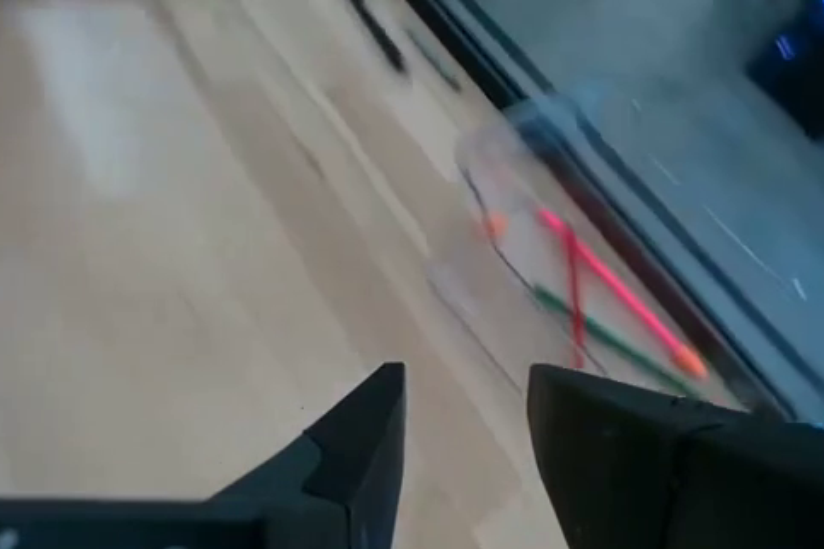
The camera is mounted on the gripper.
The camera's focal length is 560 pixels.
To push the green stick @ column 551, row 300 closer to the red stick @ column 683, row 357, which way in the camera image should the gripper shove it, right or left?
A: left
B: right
B: right

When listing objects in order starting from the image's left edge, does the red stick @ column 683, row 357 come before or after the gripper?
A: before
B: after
B: after

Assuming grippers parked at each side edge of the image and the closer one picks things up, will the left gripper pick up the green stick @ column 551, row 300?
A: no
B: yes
A: no

